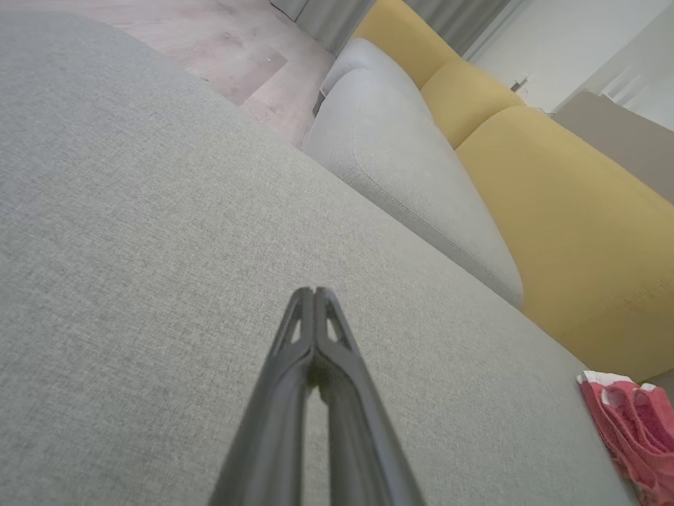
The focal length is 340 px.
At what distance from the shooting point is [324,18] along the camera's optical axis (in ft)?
10.60

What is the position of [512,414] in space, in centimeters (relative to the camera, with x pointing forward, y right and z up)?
(30.5, 15.6, -14.4)

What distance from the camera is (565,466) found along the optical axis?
310 mm

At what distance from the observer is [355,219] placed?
14.45 inches

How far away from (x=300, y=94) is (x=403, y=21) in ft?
3.93

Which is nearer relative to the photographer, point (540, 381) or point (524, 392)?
point (524, 392)

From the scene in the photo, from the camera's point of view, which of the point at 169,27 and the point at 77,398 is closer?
the point at 77,398

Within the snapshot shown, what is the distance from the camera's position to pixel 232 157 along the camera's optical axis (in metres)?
0.29

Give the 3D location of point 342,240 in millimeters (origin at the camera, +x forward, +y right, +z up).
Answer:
(315, 5, 11)

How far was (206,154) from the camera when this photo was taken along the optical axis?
0.27 metres

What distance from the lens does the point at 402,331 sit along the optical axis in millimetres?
278

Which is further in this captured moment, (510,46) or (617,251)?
(510,46)

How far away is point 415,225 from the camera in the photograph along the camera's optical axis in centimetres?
68.4

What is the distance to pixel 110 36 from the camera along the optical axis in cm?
32.9

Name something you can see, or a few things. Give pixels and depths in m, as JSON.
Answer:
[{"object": "garment", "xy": [650, 439], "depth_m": 0.391}]

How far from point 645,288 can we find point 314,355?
0.87m

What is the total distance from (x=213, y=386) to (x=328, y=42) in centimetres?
380.6

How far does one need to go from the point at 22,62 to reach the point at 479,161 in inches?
57.51
